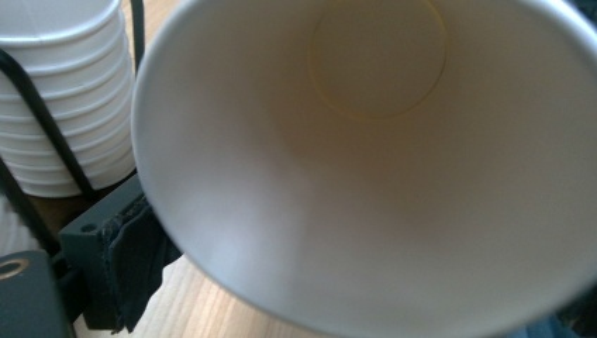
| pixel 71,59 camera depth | 13.4 cm. |
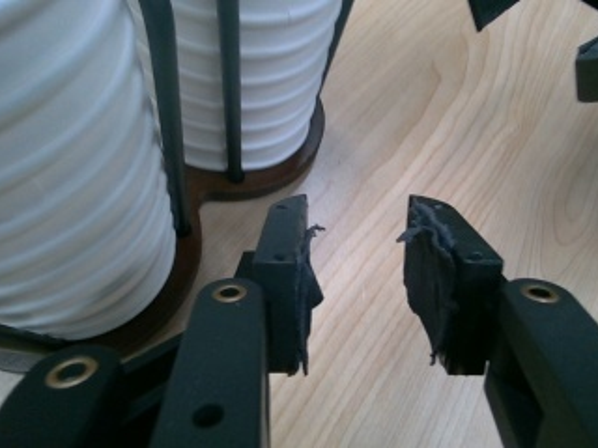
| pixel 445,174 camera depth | 24.0 cm. |
